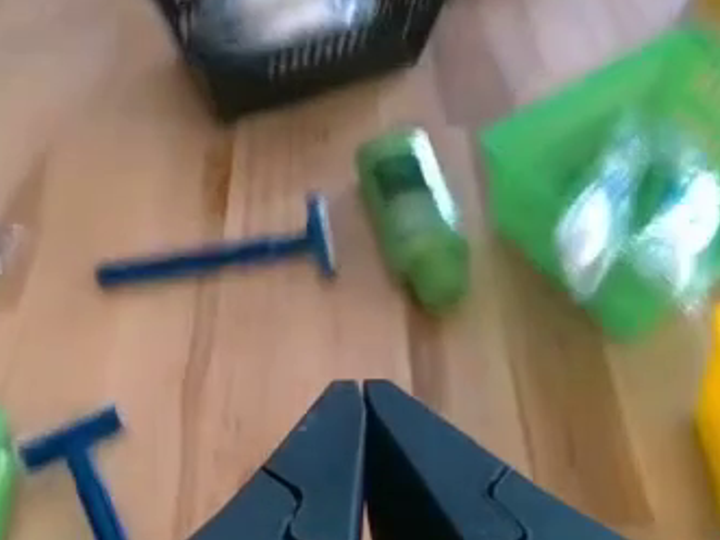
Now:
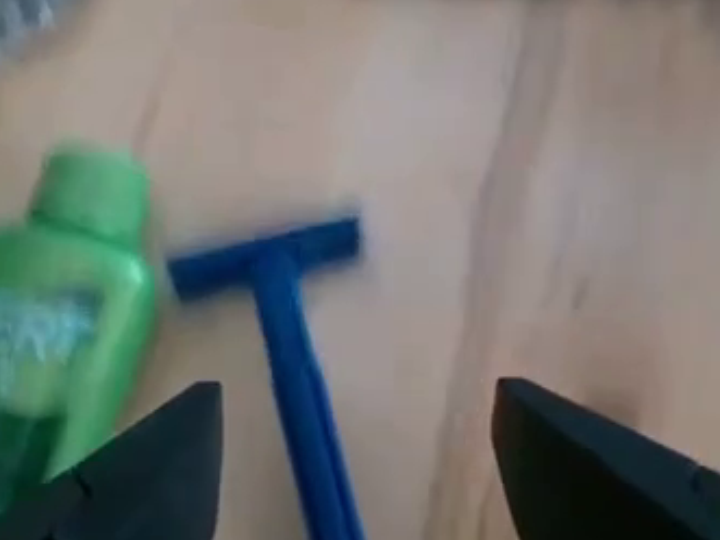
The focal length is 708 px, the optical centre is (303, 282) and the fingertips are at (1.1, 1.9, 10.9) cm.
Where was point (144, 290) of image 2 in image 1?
[8, 464]
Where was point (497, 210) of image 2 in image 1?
[190, 393]
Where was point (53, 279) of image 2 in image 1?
out of view
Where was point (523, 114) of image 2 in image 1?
[200, 343]
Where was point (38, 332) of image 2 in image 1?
out of view
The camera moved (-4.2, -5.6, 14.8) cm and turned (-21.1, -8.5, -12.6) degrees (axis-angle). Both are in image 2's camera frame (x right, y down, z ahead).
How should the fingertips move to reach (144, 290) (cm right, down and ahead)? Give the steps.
In image 1: (8, 464)
Lens distortion: small
Without the rotation = (8, 464) rotated by (21.1, 8.5, 12.6) degrees = (125, 145)
Disparity in y = 145 - 290 = -145 px
Pixels from centre = 145 - 282 = -137 px
Depth = (focal length * move down - pixels from centre * move ahead) / disparity = (708 * (-5.6) - (-137) * 14.8) / (-145) = (-3964.8 - (-2027.6)) / (-145) = -1937.2 / (-145) = 13.4 cm
Right of the camera = (x - centre x) * depth / focal length = (144 - 303) * 13.4 / 708 = -3.0 cm
Down from the camera = (y - centre y) * depth / focal length = (290 - 282) * 13.4 / 708 = 0.2 cm
From the fingertips = (right, down, depth) - fingertips = (-3.0, 0.2, 13.4) - (1.1, 1.9, 10.9) = (-4.1, -1.7, 2.5) cm
Between the fingers? no
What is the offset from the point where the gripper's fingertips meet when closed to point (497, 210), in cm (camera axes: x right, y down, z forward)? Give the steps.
In image 1: (190, 393)
Lens distortion: small
Without the rotation = (190, 393) rotated by (21.1, 8.5, 12.6) degrees = (303, 115)
Disparity in x = 303 - 497 = -194 px
Pixels from centre = 303 - 303 = 0 px
Depth = (focal length * move right - pixels from centre * move ahead) / disparity = (708 * (-4.2) - 0 * 14.8) / (-194) = (-2973.6 - 0) / (-194) = -2973.6 / (-194) = 15.3 cm
Right of the camera = (x - centre x) * depth / focal length = (497 - 303) * 15.3 / 708 = 4.2 cm
Down from the camera = (y - centre y) * depth / focal length = (210 - 282) * 15.3 / 708 = -1.6 cm
From the fingertips = (right, down, depth) - fingertips = (4.2, -1.6, 15.3) - (1.1, 1.9, 10.9) = (3.1, -3.5, 4.4) cm
Between the fingers? no
